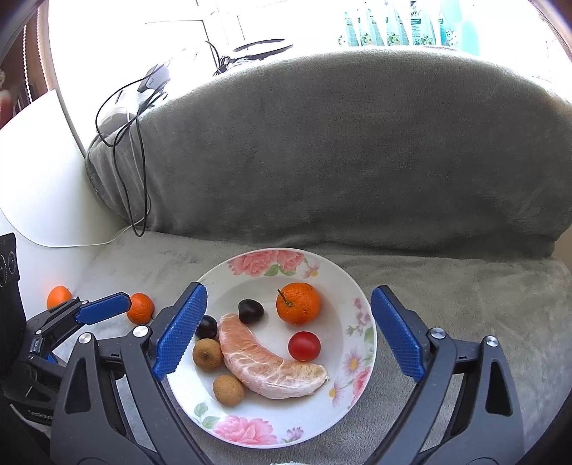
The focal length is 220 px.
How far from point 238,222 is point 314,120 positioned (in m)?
0.174

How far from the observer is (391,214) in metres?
0.203

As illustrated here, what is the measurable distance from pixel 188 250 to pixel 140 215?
0.595ft

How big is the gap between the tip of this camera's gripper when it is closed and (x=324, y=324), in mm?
67

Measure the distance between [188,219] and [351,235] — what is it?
0.241 meters

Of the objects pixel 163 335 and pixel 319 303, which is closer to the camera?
pixel 163 335

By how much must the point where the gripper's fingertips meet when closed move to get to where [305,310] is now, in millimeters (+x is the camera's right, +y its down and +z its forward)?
(13, 28, 32)

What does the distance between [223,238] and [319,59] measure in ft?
0.876

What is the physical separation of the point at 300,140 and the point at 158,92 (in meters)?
0.236

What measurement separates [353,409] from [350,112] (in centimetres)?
22.8

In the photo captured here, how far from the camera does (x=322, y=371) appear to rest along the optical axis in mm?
135

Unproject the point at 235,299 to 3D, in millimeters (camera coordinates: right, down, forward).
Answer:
(-51, 73, 206)

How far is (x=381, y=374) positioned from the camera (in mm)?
132

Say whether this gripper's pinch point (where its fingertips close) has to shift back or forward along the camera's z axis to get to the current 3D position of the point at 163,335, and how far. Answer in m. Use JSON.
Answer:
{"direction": "back", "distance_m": 0.063}

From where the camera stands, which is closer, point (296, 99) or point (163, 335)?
point (163, 335)

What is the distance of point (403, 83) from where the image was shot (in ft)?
0.393

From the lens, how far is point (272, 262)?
0.212m

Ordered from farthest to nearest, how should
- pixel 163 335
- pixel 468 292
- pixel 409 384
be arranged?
pixel 468 292, pixel 409 384, pixel 163 335

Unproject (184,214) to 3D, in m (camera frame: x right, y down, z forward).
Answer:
(-0.159, -0.018, 0.315)

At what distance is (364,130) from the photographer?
0.157 meters

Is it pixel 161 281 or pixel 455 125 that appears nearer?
pixel 455 125

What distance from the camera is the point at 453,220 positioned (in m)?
0.178

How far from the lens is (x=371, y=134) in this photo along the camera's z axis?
0.157m

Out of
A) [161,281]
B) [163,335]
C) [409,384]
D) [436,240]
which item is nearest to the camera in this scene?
[163,335]

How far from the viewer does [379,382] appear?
12.8 centimetres

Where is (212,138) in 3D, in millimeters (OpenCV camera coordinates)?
(-76, -90, 203)

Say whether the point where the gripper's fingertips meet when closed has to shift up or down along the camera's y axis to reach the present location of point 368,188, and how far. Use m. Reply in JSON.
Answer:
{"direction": "up", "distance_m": 0.071}
